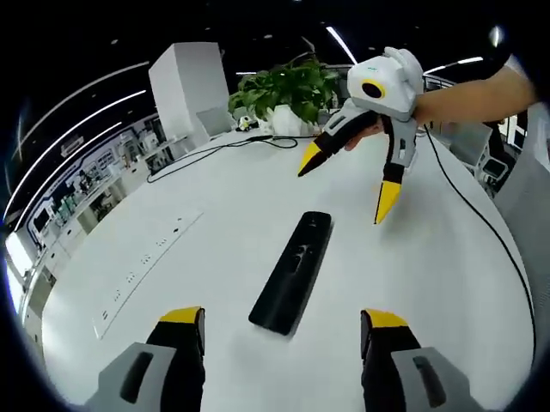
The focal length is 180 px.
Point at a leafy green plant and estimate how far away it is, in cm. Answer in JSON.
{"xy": [304, 86], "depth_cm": 43.8}
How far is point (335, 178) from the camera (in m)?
0.318
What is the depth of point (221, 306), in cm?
16.0
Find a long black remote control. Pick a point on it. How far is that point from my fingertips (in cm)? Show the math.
Where the fingertips would meet: pixel (281, 290), depth ~ 12.4 cm
Long black remote control: pixel (279, 306), depth ~ 14.2 cm
Ahead = object depth - fingertip depth = 14.2 - 12.4 = 1.8 cm
Right of the fingertips ~ -0.2 cm
Down from the fingertips ~ 2.3 cm
Straight-line distance = sqrt(ahead**2 + right**2 + down**2) = sqrt(1.8**2 + (-0.2)**2 + 2.3**2) = 2.9 cm
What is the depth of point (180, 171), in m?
0.572
